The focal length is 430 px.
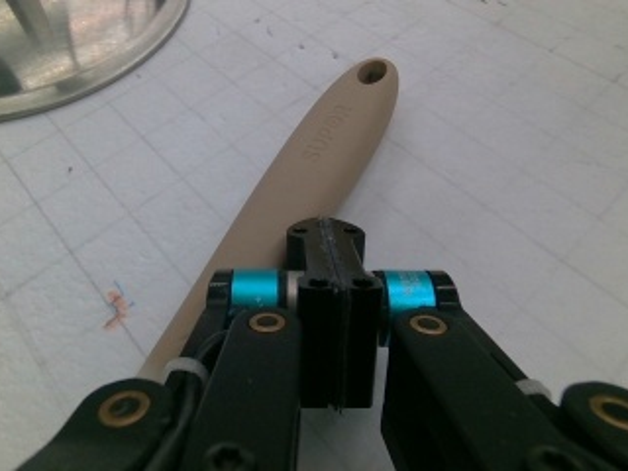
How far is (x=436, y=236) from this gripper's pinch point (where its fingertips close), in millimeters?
35

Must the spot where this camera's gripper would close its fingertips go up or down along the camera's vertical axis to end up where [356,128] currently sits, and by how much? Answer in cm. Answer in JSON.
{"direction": "up", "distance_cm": 3.4}

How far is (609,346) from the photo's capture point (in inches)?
4.33

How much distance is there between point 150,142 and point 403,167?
0.083m

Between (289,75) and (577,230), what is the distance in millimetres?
107

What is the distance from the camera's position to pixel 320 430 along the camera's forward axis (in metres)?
0.097

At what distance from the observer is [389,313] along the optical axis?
76mm

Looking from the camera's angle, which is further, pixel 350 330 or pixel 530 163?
pixel 530 163

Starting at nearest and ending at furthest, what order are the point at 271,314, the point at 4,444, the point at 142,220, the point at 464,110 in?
the point at 271,314, the point at 4,444, the point at 142,220, the point at 464,110

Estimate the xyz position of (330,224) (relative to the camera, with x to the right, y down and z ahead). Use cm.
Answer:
(0.3, -0.2, 9.3)

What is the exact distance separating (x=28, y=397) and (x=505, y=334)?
0.117 meters

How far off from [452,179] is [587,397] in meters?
0.088

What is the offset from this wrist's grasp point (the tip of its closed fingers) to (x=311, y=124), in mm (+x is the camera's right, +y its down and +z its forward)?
(-2, -36, 2)

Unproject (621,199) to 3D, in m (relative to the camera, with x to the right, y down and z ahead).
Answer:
(0.091, -0.011, 0.133)

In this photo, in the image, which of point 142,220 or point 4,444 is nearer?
point 4,444

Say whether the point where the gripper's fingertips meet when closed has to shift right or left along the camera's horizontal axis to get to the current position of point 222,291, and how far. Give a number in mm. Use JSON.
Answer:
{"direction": "left", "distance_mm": 17}

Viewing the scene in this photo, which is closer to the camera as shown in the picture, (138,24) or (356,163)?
(356,163)

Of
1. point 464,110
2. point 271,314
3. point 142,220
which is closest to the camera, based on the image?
point 271,314

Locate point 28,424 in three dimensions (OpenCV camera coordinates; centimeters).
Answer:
(-6.6, 4.4, 9.2)

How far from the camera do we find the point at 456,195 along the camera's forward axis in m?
0.131

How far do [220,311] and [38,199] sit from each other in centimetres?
9.0

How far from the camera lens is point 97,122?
14.2 cm

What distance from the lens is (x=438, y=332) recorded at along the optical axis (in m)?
0.067

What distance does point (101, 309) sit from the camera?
0.107m

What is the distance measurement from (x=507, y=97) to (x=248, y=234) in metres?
0.112

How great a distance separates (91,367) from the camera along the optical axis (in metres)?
0.100

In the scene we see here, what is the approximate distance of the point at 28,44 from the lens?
0.155 metres
